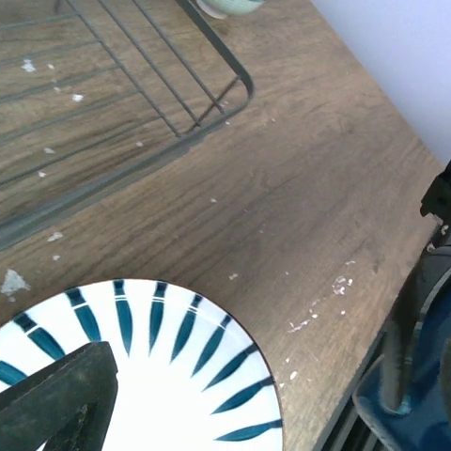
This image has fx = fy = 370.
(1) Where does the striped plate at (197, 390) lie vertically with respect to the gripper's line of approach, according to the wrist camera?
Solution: Just 13.2 cm down.
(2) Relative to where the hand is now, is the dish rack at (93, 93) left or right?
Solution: Left, as far as I can tell.
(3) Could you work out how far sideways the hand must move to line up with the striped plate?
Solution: It comes to 5.3 cm to the left.
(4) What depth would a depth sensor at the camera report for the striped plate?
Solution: It's 24.8 cm away.
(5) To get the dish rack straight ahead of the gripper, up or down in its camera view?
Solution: Go up.
